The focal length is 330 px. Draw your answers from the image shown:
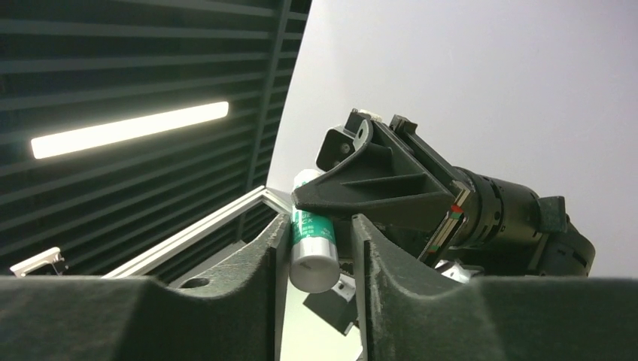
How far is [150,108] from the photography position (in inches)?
93.27

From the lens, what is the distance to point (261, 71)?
2.85 m

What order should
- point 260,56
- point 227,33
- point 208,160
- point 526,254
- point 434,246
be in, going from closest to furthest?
point 434,246 < point 526,254 < point 227,33 < point 260,56 < point 208,160

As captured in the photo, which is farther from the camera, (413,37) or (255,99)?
(255,99)

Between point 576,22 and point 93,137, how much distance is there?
2409mm

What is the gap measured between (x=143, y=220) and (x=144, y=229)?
0.09m

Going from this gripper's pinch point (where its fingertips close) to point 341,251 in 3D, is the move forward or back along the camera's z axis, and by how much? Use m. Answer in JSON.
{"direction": "forward", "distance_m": 0.021}

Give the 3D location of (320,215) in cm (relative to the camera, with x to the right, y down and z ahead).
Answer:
(-0.2, 1.3, 14.5)

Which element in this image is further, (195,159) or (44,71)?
(195,159)

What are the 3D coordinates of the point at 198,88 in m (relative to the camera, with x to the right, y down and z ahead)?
(-0.979, -0.750, 2.524)

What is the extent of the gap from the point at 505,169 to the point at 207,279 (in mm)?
704

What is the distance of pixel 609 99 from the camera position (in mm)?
535

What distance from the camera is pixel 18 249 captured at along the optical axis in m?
2.35

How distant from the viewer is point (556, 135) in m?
0.59

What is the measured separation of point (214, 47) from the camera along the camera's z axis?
94.12 inches

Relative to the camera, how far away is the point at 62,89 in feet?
6.37

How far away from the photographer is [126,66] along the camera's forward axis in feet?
6.73

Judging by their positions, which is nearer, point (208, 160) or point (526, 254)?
point (526, 254)

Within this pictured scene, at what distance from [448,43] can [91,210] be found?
288.8 centimetres

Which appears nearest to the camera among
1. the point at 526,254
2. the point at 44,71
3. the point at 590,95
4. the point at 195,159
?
the point at 526,254

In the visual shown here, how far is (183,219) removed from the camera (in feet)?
10.91

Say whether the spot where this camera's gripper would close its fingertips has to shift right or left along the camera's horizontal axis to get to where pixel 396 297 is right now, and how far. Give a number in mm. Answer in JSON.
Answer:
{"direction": "right", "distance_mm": 19}

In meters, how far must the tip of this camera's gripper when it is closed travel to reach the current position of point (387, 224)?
0.04

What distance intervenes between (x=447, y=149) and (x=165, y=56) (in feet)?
7.05

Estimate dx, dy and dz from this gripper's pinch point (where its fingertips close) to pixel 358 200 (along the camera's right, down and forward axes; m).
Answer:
(0.018, -0.019, 0.009)

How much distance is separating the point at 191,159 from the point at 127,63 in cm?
100.8

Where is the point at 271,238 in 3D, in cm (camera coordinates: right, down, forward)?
(-2.0, 2.0, 12.3)
